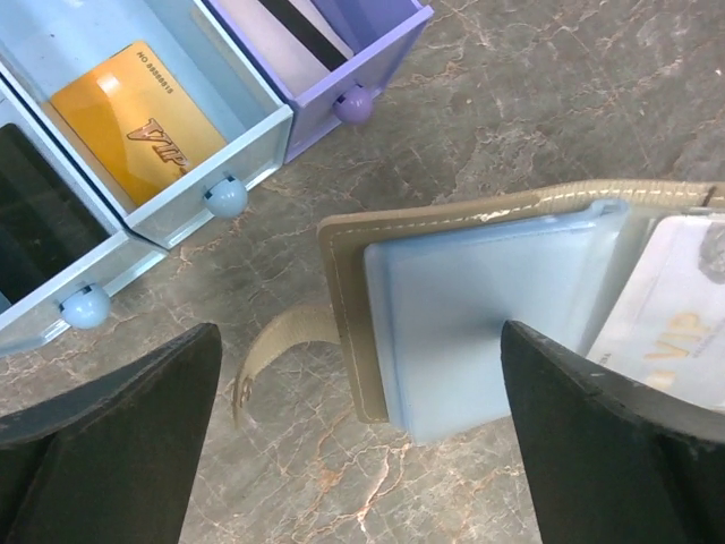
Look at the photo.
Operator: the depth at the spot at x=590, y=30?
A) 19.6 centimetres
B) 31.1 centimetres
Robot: B
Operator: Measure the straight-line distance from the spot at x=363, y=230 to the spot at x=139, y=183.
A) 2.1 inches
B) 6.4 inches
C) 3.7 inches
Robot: B
